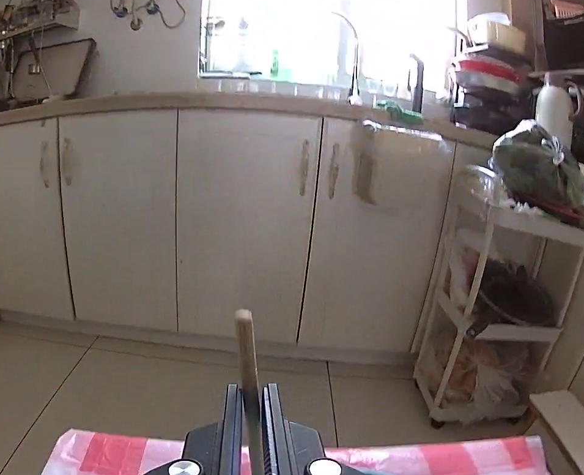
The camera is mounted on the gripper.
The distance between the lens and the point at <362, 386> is 106 cm.
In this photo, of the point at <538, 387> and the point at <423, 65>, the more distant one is the point at <423, 65>.
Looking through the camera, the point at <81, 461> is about 25 cm away.
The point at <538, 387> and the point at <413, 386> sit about 41 cm from each other.
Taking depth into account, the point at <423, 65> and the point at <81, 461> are 149 cm apart.
